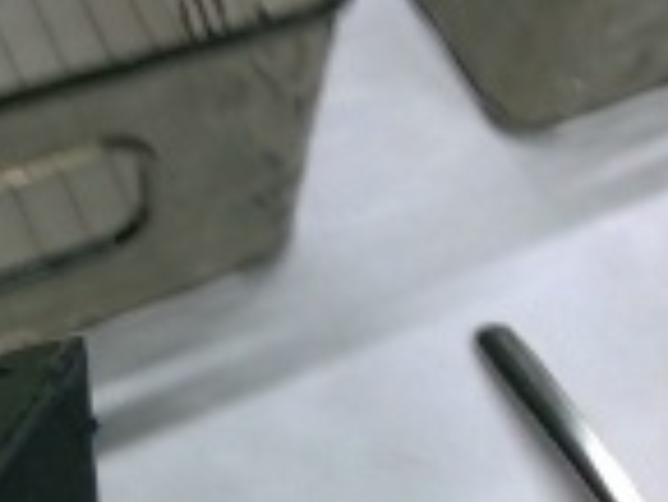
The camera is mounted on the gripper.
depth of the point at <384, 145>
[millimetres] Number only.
227
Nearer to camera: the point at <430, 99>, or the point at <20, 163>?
point at <20, 163>
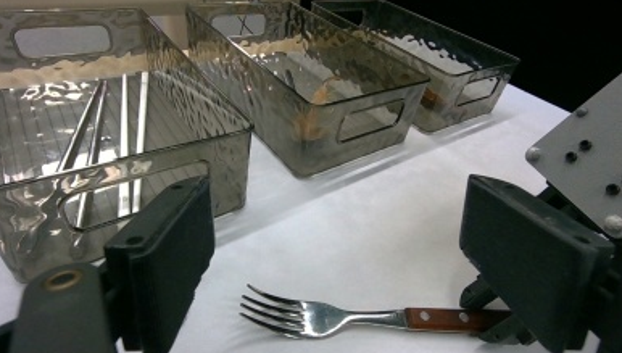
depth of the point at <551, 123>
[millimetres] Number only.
492
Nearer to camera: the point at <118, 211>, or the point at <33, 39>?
point at <118, 211>
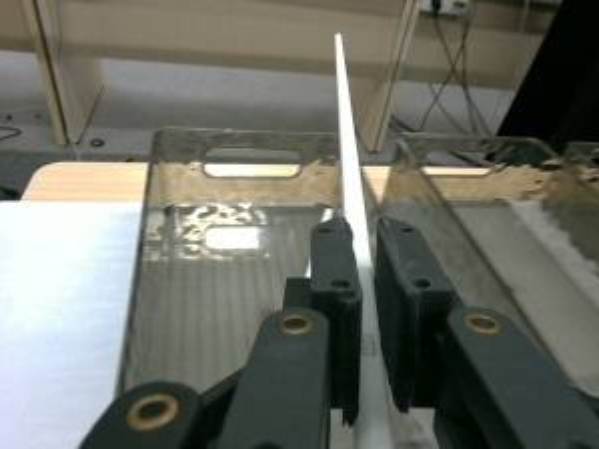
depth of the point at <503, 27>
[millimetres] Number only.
1568
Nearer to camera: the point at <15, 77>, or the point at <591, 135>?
point at <591, 135>
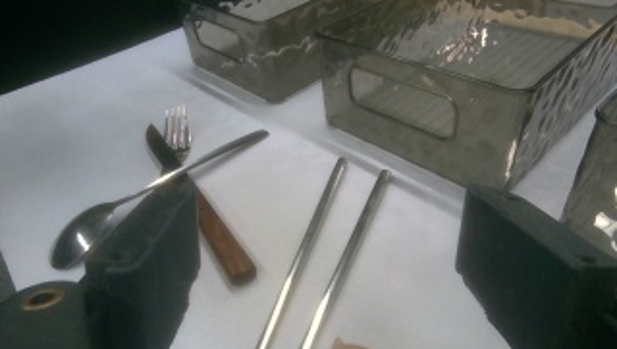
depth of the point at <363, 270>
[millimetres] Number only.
232
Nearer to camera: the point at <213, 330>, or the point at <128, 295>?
point at <128, 295>
